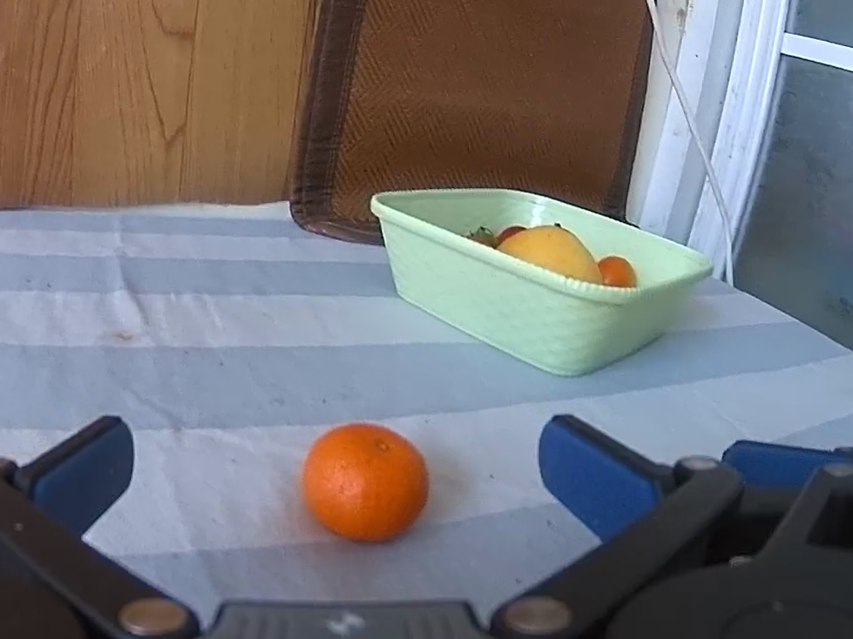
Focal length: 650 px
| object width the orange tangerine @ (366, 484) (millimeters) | 38 |
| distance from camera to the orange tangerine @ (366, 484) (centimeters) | 17.7 |
